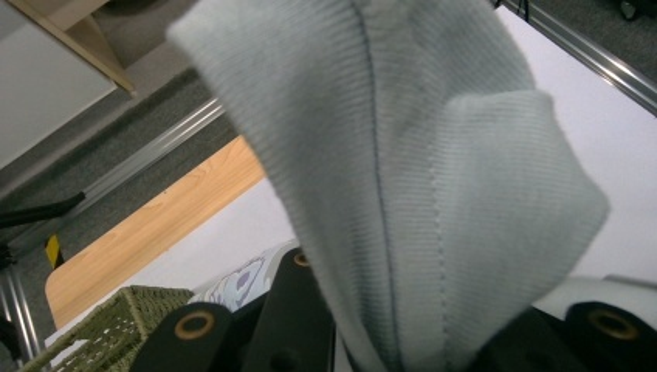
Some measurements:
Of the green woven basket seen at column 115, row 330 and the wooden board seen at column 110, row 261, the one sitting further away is the wooden board.
